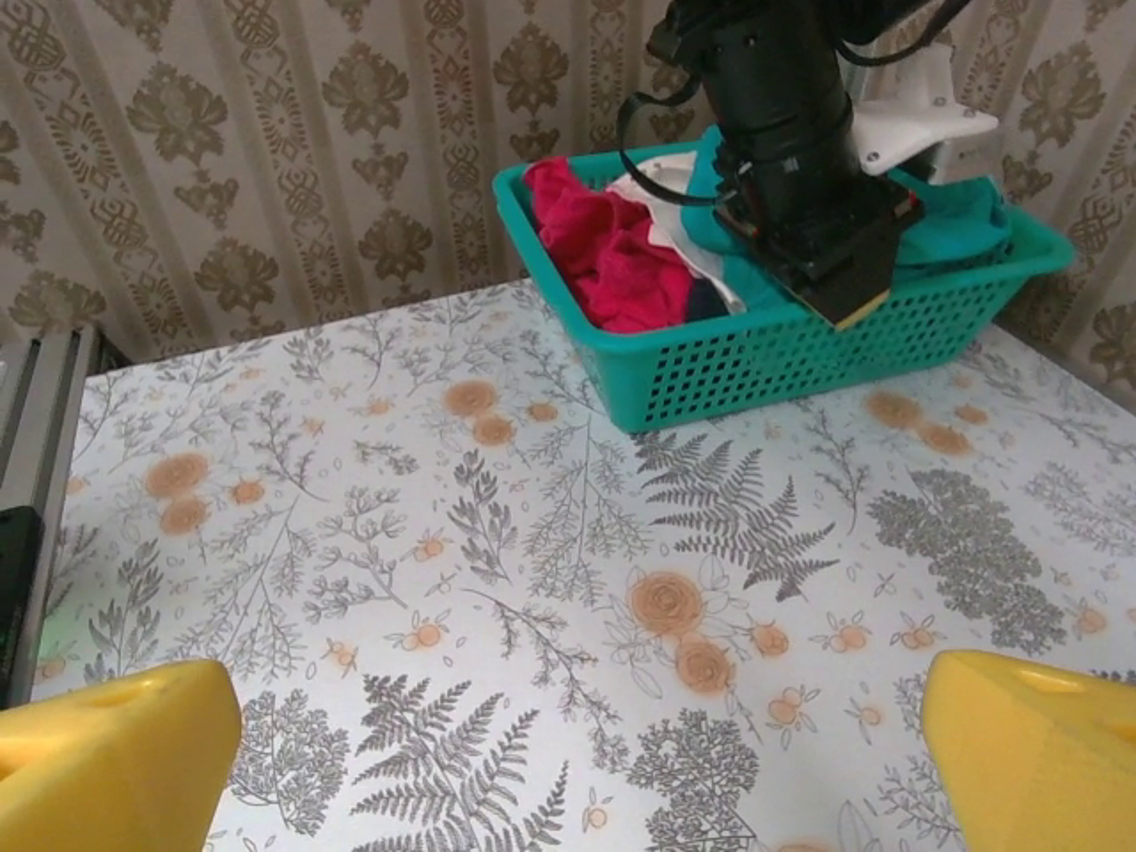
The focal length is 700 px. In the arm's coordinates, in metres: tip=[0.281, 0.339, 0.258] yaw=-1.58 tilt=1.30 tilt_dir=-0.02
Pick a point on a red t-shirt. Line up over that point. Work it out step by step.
Red t-shirt: at (604, 249)
Spot straight below the gripper: below the picture
Error right in the picture ≈ 0.026 m
Error up in the picture ≈ 0.373 m
Picture right, in the arm's axes = (cos(yaw), sin(yaw)) = (cos(-1.58), sin(-1.58)) = (-0.009, -1.000)
Picture up, in the arm's axes = (-sin(yaw), cos(yaw)) = (1.000, -0.009)
Move = error right * picture right + error up * picture up = 0.026 * (-0.009, -1.000) + 0.373 * (1.000, -0.009) = (0.373, -0.029) m
New position = tip + move = (0.281, 0.339) + (0.373, -0.029) = (0.654, 0.310) m
Length of the move = sqrt(0.373^2 + (-0.029)^2) = 0.374 m
Already lined up (within 0.02 m)? 0.374 >= 0.02, so no
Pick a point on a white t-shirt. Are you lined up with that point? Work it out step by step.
White t-shirt: at (668, 210)
Spot straight below the gripper: below the picture
Error right in the picture ≈ 0.068 m
Error up in the picture ≈ 0.394 m
Picture right, in the arm's axes = (cos(yaw), sin(yaw)) = (cos(-1.58), sin(-1.58)) = (-0.009, -1.000)
Picture up, in the arm's axes = (-sin(yaw), cos(yaw)) = (1.000, -0.009)
Move = error right * picture right + error up * picture up = 0.068 * (-0.009, -1.000) + 0.394 * (1.000, -0.009) = (0.393, -0.072) m
New position = tip + move = (0.281, 0.339) + (0.393, -0.072) = (0.674, 0.267) m
Length of the move = sqrt(0.393^2 + (-0.072)^2) = 0.400 m
Lined up (within 0.02 m)? 0.400 >= 0.02, so no
